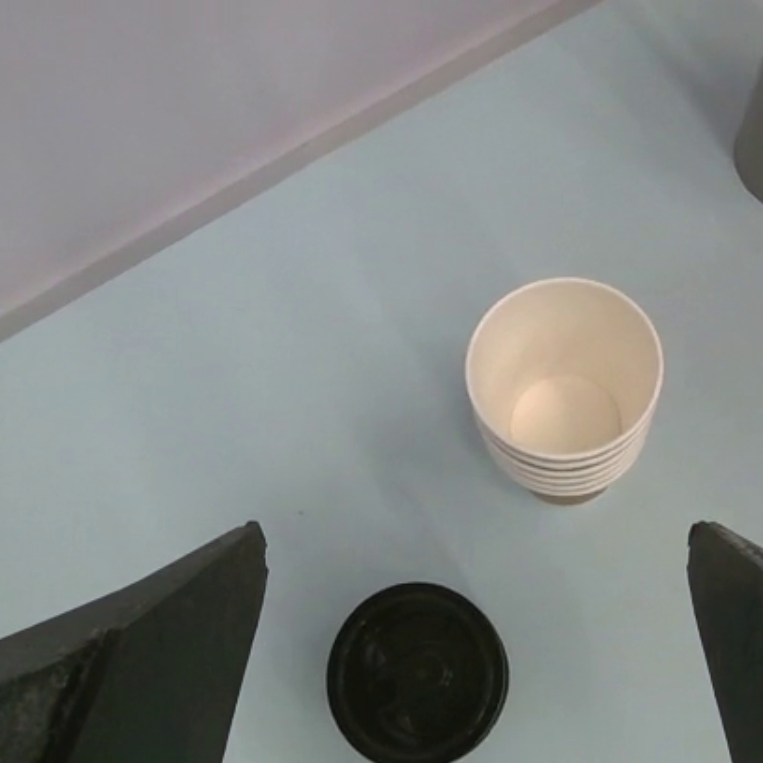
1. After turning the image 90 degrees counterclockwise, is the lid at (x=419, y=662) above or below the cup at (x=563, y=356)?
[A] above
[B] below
B
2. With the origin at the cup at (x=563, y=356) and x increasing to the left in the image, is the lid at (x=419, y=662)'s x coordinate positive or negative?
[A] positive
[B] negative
A
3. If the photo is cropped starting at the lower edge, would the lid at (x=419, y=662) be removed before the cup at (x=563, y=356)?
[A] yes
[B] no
A
